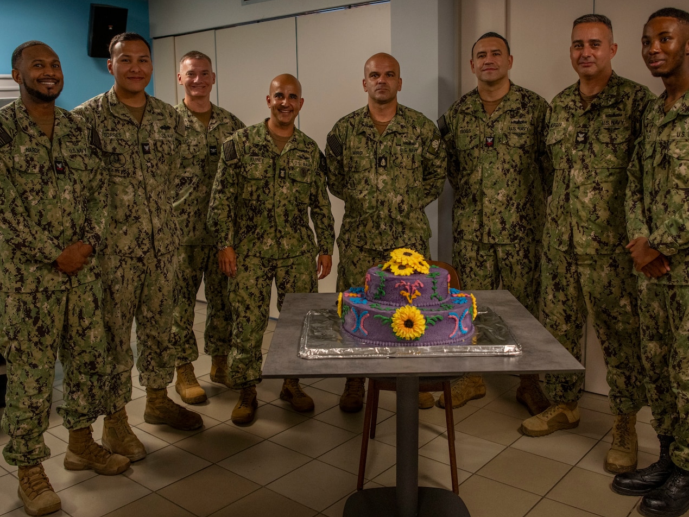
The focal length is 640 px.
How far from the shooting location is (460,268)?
3950 mm

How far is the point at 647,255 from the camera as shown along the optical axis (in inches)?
109

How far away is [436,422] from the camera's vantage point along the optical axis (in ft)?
12.3

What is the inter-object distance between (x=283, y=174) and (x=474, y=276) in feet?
4.29

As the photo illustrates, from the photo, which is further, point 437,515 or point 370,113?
point 370,113

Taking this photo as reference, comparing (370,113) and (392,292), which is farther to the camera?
(370,113)

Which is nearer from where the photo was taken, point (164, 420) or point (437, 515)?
point (437, 515)

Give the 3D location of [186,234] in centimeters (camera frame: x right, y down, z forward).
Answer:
(-102, -15, 412)

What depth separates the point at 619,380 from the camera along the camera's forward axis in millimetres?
3235

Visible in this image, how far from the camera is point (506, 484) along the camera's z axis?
306 centimetres

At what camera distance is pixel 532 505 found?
9.40ft

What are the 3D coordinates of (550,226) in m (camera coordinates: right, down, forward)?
(1.11, -0.17, 3.41)

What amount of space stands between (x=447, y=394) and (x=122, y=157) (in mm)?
2038

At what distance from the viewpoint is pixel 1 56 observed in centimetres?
579

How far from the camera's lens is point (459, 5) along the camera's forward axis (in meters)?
4.39

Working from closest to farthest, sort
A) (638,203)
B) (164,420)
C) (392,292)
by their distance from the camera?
(392,292)
(638,203)
(164,420)

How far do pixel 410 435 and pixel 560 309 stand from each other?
134 centimetres

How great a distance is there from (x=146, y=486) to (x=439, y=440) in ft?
5.08

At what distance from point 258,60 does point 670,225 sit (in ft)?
13.4

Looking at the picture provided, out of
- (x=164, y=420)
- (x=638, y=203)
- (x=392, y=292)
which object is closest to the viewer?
(x=392, y=292)

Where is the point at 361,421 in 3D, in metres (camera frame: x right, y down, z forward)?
(0.10, 0.97, 3.81)

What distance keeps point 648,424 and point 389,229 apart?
1.90 m

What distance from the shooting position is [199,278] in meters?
4.32
